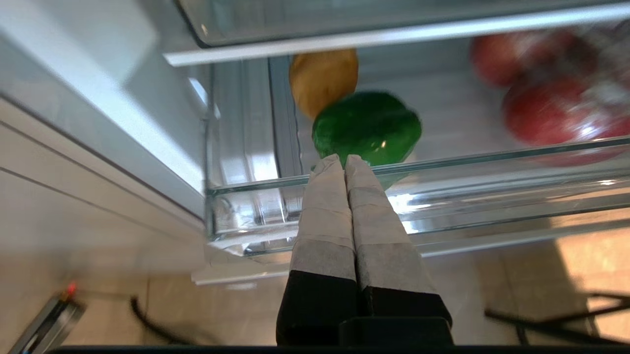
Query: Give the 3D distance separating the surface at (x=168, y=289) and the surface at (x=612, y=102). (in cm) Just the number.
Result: 112.3
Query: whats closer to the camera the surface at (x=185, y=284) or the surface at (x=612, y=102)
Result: surface at (x=612, y=102)
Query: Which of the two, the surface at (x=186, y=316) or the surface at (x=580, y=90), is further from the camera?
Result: surface at (x=186, y=316)
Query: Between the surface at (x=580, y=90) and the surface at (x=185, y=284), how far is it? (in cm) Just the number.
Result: 108.4
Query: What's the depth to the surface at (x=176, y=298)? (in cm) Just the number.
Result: 100.4
